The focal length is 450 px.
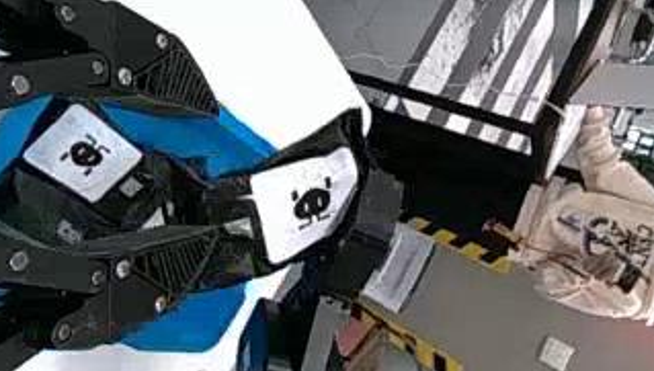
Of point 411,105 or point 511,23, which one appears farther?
point 511,23

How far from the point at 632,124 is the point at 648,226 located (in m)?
9.11

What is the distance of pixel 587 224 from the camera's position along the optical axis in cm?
140.8

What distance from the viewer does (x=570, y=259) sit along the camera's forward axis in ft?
4.66

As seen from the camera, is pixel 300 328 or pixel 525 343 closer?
pixel 300 328

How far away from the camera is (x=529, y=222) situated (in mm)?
1501

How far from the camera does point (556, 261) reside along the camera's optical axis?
1.44m

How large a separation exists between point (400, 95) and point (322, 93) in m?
0.83

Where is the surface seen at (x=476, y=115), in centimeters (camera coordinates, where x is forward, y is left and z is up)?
(128.5, -44.6, 20.8)

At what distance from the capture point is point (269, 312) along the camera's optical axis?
1.050 ft

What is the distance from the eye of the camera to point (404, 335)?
91.67 inches

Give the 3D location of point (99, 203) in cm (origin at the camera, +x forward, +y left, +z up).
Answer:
(38.8, 19.1, -1.5)

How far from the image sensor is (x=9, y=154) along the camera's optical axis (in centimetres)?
30.4

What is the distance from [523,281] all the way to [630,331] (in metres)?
0.51

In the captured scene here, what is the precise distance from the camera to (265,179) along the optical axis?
0.24 metres

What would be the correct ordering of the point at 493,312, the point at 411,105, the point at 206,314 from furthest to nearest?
the point at 411,105 > the point at 493,312 > the point at 206,314

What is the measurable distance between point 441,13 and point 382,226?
2.43 meters
